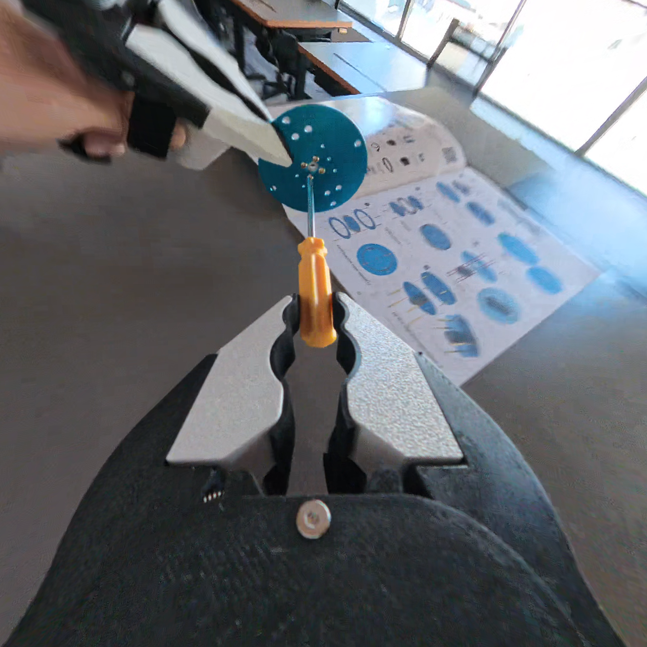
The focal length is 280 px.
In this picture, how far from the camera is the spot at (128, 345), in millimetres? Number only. 188
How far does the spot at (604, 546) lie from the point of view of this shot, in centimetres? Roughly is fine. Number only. 18
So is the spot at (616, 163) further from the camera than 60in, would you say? Yes.
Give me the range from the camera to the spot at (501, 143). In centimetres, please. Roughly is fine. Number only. 45
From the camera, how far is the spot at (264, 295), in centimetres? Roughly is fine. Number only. 23
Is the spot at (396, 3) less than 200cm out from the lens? No.
